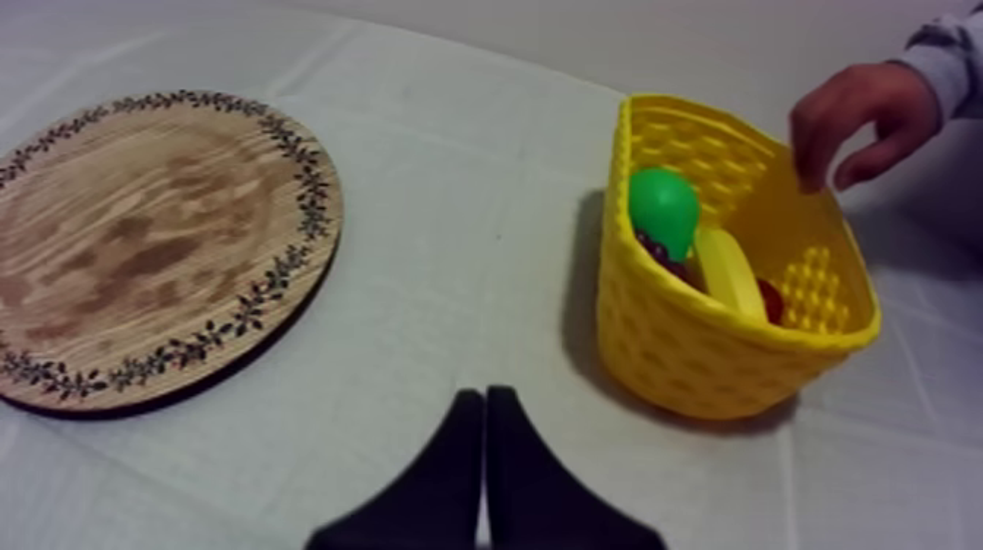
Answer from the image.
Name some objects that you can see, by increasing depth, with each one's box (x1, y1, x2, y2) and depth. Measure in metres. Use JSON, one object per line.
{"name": "yellow basket", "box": [597, 95, 881, 418], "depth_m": 0.281}
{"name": "round wooden board", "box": [0, 91, 342, 412], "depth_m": 0.314}
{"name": "yellow toy banana", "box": [693, 228, 767, 322], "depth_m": 0.352}
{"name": "red toy fruit", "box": [758, 279, 784, 325], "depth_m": 0.367}
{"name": "green toy fruit", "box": [628, 168, 701, 262], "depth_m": 0.387}

